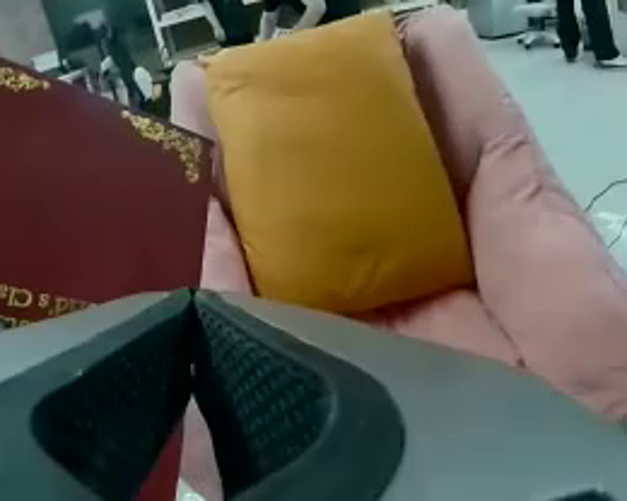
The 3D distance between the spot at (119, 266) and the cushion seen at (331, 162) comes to 0.444 m.
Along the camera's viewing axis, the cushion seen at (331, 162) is 0.568 m out.
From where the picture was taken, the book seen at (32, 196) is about 0.131 m away.
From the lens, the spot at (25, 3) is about 2.611 m away.
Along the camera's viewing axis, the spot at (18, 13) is 2.647 m out.
